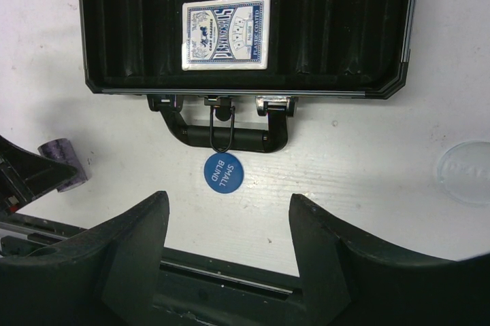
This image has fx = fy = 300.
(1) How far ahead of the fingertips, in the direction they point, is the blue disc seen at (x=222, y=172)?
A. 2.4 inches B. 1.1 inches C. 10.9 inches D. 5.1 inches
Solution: D. 5.1 inches
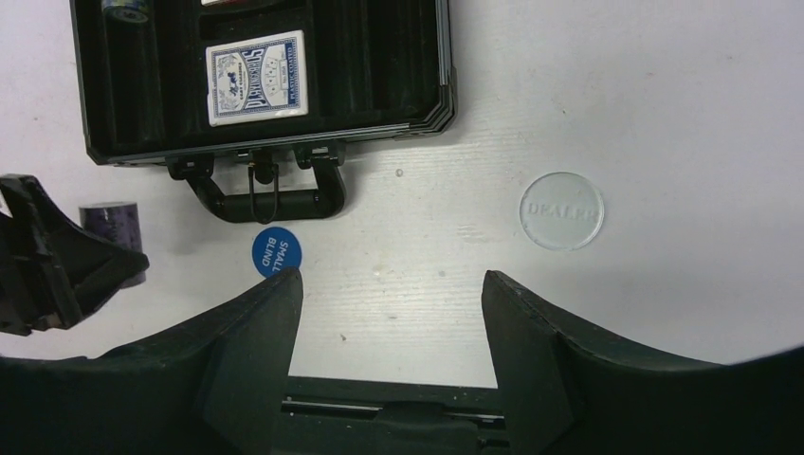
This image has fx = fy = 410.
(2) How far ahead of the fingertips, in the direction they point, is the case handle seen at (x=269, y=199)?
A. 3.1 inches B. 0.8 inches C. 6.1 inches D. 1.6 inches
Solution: C. 6.1 inches
